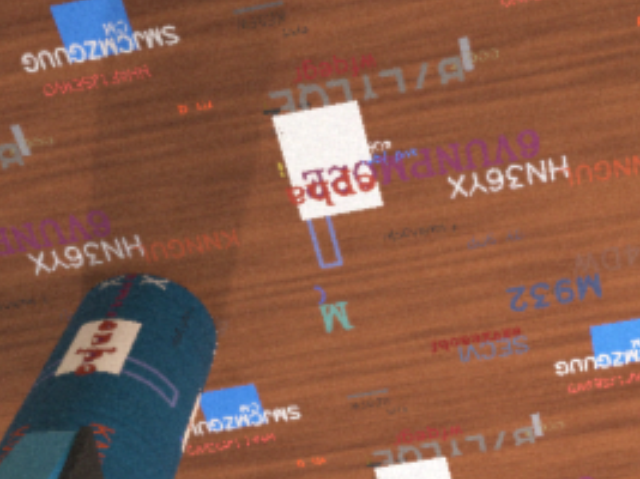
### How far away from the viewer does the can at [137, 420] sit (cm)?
32.6

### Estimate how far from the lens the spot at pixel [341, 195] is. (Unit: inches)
14.8

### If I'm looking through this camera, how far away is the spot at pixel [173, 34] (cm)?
35.6

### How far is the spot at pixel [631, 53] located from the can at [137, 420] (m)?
0.197

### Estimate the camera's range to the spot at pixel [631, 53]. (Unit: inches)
13.5

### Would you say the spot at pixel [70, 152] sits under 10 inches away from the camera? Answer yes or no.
no

